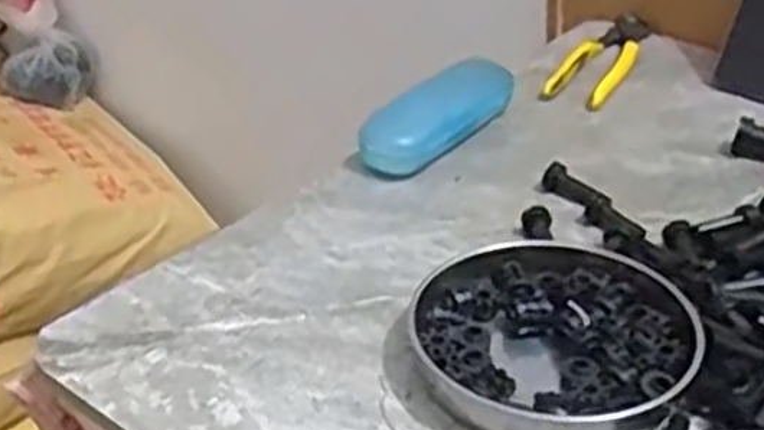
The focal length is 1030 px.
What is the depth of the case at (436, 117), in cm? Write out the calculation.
Edge pixels: (362, 163), (506, 69)
Actual span across the line of sight ≈ 12.0 cm
Span in the image = √((506 - 362)² + (163 - 69)²) = 172 px
Distance from the camera = focal length · actual span / span in the image = 1030 · 12.0 / 172 = 71.9 cm
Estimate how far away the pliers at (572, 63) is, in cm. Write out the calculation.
Edge pixels: (620, 16), (549, 99)
Actual span across the line of sight ≈ 8.6 cm
Span in the image = √((620 - 549)² + (99 - 16)²) = 109 px
Distance from the camera = focal length · actual span / span in the image = 1030 · 8.6 / 109 = 81.3 cm
